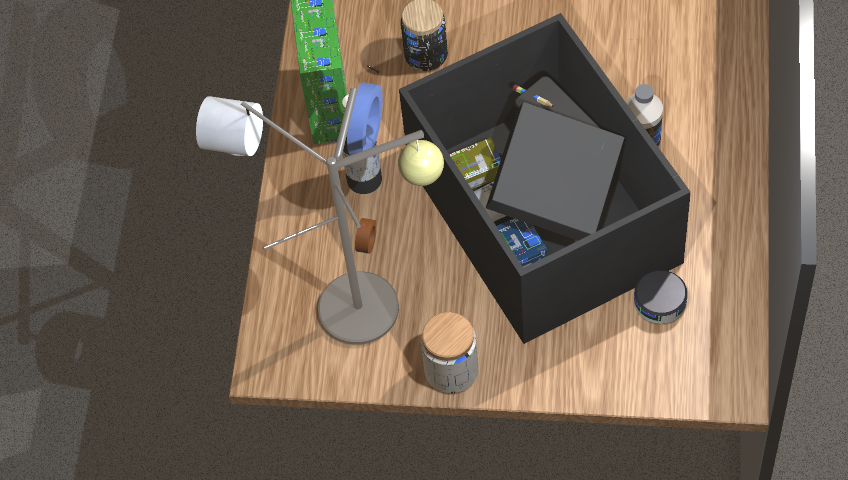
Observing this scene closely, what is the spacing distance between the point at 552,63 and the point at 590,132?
0.809ft

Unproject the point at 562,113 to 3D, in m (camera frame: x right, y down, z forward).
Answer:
(0.224, -0.205, 3.239)

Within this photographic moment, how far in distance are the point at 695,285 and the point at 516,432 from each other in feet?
2.258

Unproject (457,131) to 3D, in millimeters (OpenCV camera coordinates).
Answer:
(57, -183, 3383)

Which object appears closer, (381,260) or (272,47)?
(381,260)

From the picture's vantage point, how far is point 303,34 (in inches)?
129.81

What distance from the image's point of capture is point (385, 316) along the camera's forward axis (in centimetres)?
324.2

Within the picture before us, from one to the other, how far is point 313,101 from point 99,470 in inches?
37.16

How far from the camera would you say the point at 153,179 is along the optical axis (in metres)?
4.162

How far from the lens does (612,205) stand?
3.335m

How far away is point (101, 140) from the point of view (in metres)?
4.221

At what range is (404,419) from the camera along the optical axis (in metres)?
3.844

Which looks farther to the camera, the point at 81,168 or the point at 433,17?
the point at 81,168

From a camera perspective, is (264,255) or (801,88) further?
(264,255)

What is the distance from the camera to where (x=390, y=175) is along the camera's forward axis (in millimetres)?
3397

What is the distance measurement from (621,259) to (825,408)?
0.843m

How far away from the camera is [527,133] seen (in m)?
3.141
